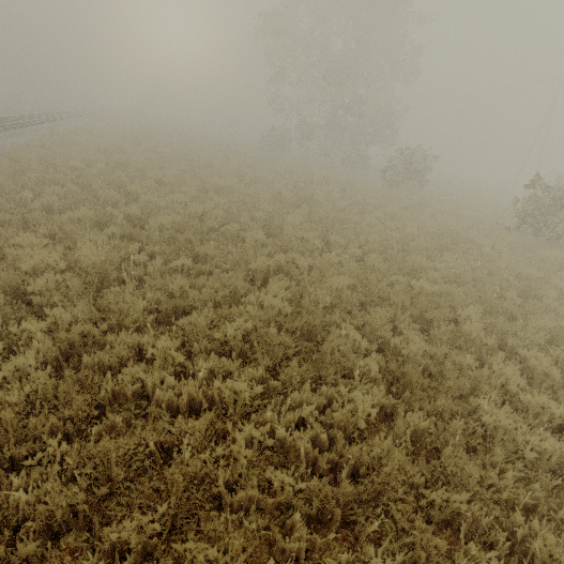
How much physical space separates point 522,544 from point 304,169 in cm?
2375

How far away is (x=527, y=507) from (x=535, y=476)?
519mm

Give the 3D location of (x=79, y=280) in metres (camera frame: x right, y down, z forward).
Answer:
(-3.34, -0.01, 5.76)

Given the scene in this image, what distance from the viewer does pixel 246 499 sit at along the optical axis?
10.7 feet

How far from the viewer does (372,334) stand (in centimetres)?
623

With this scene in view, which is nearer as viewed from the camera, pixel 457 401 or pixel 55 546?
pixel 55 546

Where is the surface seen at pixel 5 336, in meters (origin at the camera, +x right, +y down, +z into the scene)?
(-3.87, 0.77, 4.90)

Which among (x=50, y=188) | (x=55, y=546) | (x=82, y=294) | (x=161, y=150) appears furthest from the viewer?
(x=161, y=150)

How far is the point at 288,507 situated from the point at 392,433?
5.28 feet

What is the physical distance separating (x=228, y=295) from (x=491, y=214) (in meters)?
19.0

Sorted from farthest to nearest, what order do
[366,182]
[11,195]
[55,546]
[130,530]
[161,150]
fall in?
[366,182] → [161,150] → [11,195] → [55,546] → [130,530]

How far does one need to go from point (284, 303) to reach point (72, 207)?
7.08 meters

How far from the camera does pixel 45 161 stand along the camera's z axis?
533 inches

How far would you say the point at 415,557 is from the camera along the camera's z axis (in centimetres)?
281

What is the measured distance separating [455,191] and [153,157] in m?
22.5

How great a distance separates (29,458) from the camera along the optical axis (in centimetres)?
320

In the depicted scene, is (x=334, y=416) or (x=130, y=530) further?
(x=334, y=416)

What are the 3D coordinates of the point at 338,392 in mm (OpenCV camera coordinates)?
(789, 1530, 4669)

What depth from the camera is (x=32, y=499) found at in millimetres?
2922

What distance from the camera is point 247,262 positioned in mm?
8170

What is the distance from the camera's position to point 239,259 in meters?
8.08

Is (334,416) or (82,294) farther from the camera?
(82,294)
